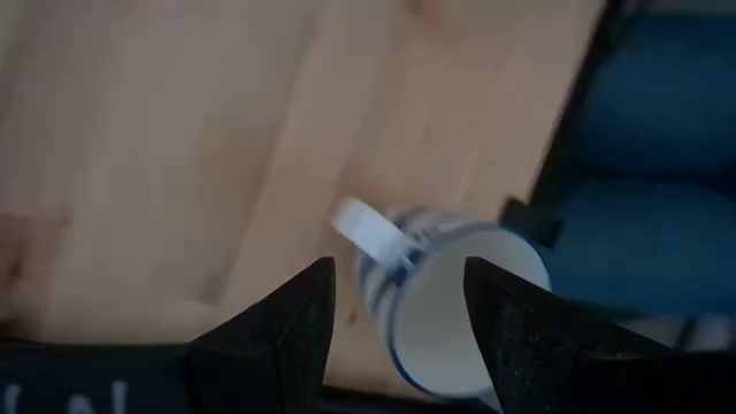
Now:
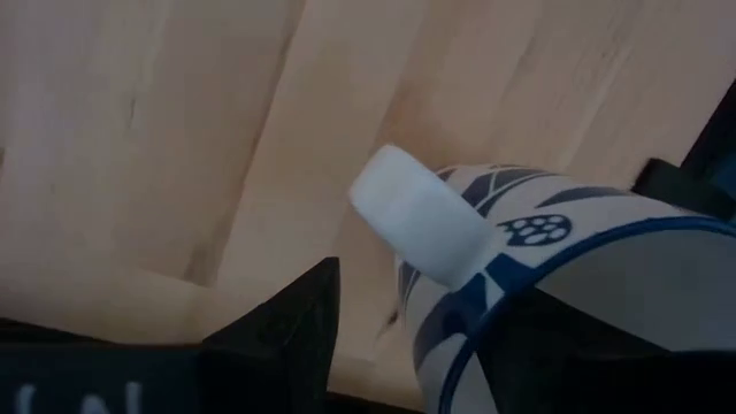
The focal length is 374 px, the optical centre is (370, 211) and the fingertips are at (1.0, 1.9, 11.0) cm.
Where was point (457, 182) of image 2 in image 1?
[390, 216]
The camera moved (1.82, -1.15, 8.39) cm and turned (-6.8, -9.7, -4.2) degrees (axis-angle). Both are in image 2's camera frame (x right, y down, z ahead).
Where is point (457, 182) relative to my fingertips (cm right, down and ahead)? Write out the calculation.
Same point in image 1: (390, 216)
Lens distortion: small
With the camera's turn undone = (390, 216) rotated by (6.8, 9.7, 4.2) degrees = (456, 175)
Disparity in y = 175 - 182 = -7 px, too small to triangulate
Depth ~ 13.9 cm
Right of the camera = (x - centre x) * depth / focal length = (457 - 370) * 13.9 / 374 = 3.2 cm
Down from the camera = (y - centre y) * depth / focal length = (182 - 211) * 13.9 / 374 = -1.1 cm
Offset = (right, down, depth) - fingertips = (3.2, -1.1, 13.9) - (1.0, 1.9, 11.0) = (2.2, -3.0, 2.9) cm
Between the fingers? no
